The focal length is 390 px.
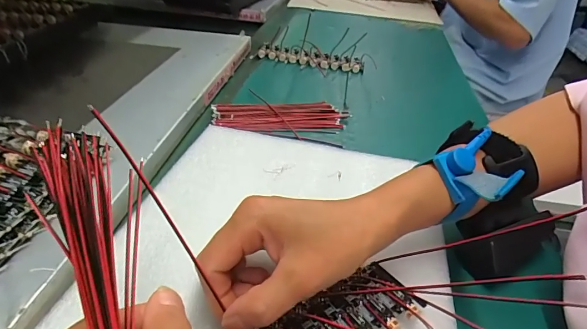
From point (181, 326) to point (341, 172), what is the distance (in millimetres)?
216

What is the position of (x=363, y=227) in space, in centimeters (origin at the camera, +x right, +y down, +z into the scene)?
(3.6, 3.3, 19.9)

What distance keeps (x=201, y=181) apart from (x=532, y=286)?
0.801 feet

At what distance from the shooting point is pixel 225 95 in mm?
473

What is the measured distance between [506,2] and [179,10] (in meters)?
0.764

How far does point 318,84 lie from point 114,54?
30.5 cm

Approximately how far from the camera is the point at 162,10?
0.802 meters

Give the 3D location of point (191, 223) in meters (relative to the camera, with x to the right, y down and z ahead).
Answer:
(-0.072, 0.042, 0.273)

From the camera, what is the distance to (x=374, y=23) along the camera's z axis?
876mm

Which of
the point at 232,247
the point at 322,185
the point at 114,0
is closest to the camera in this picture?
the point at 232,247

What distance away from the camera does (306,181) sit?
0.324 metres

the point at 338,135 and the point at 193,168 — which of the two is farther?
the point at 338,135

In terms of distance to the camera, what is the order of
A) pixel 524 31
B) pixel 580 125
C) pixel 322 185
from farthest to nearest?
1. pixel 524 31
2. pixel 322 185
3. pixel 580 125

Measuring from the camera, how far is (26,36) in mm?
464

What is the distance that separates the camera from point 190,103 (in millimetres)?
404

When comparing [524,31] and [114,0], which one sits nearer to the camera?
[114,0]

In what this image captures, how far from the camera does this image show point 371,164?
35.2 centimetres

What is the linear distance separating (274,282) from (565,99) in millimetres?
238

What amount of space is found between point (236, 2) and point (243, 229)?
0.639 m

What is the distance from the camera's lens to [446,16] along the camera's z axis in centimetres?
122.2

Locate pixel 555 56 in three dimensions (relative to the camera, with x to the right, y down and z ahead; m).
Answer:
(0.704, -0.291, 1.038)

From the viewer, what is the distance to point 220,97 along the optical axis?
47.1 centimetres

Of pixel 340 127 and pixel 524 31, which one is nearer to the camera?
pixel 340 127
